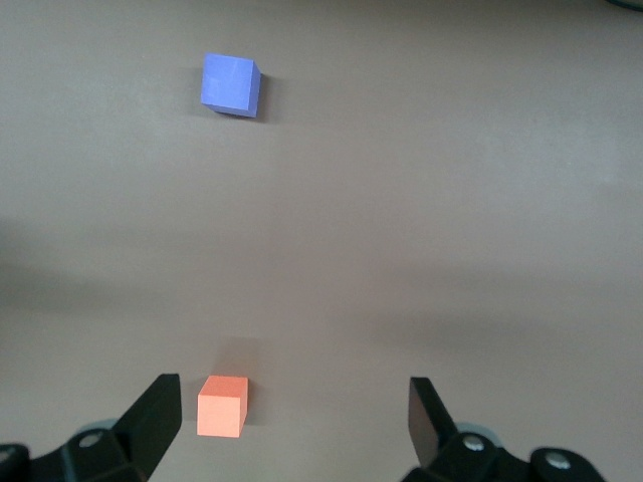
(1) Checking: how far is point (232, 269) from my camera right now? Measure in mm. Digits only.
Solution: 571
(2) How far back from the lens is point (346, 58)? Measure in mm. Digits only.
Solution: 524
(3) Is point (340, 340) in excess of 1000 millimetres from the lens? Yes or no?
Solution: no
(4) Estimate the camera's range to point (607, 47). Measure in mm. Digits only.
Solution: 527
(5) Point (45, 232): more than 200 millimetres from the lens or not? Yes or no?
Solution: yes
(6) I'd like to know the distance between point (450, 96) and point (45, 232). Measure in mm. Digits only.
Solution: 608
